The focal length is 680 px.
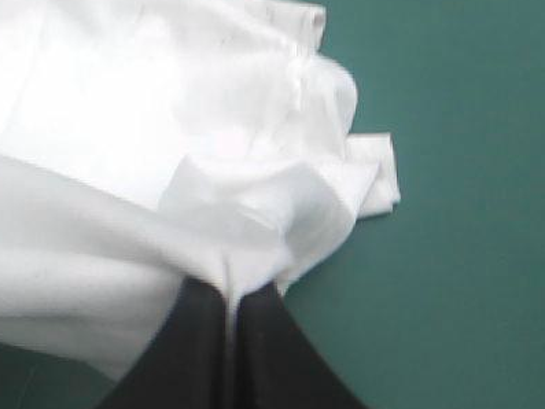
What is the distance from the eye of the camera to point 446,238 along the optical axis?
1.013ft

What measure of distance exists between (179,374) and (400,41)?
0.270 meters

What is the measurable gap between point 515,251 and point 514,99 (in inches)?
2.77

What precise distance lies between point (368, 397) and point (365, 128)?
0.116 meters

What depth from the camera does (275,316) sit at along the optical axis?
0.338ft

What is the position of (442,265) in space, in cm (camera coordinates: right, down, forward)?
(7.4, 2.6, 30.7)

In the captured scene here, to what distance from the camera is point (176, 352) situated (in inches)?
3.61

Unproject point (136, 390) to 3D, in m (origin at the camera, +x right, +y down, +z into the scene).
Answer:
(-0.016, 0.022, 0.082)

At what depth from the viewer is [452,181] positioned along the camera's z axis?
313 mm

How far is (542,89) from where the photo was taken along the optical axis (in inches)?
12.71

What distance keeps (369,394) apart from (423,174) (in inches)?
3.85

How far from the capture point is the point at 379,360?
299 mm

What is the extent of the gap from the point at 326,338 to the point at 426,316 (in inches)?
1.74

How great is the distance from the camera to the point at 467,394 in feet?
0.984

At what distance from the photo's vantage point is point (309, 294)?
0.302 metres

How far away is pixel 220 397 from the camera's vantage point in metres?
0.108

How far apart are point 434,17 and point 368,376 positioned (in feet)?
0.559

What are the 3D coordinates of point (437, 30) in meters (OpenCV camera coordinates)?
(0.079, -0.084, 0.329)
